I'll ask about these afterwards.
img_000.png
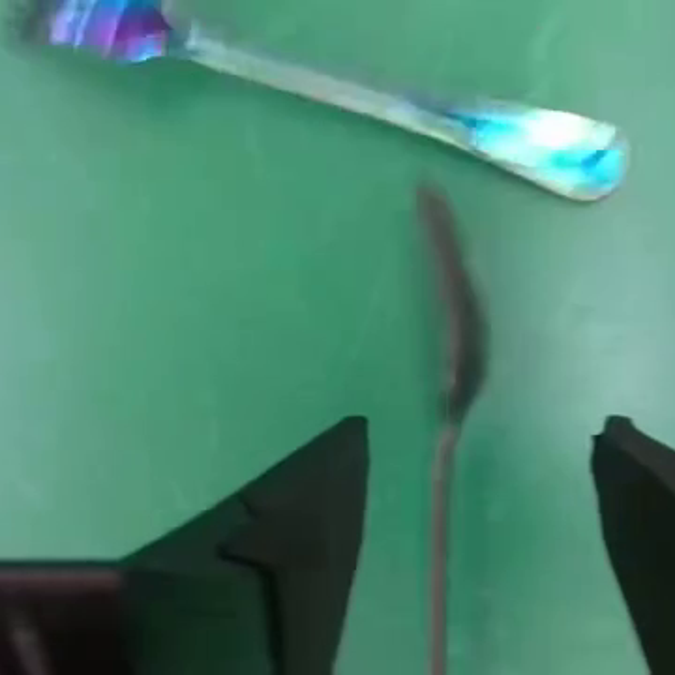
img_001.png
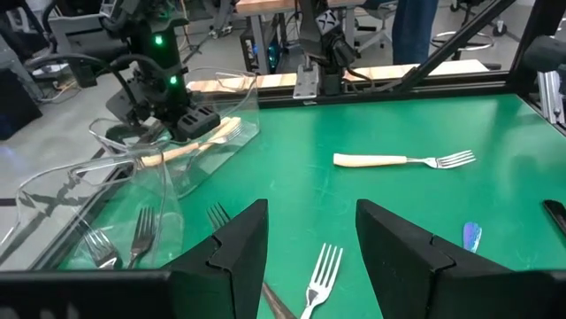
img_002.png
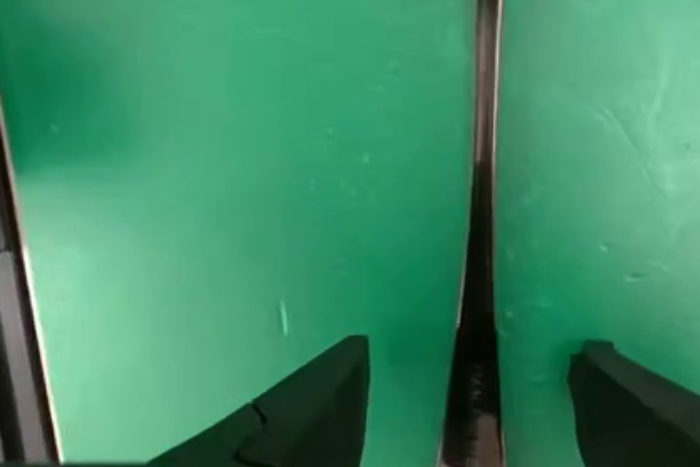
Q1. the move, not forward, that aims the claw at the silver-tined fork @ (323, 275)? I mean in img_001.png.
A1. Right: 0.030 meters, down: 0.165 meters

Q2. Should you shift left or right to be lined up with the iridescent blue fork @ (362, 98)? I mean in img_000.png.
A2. Left

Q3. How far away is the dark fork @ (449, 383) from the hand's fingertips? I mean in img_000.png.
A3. 0.071 meters

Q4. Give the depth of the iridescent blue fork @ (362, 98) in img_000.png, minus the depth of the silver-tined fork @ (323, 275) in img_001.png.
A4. -0.120 meters

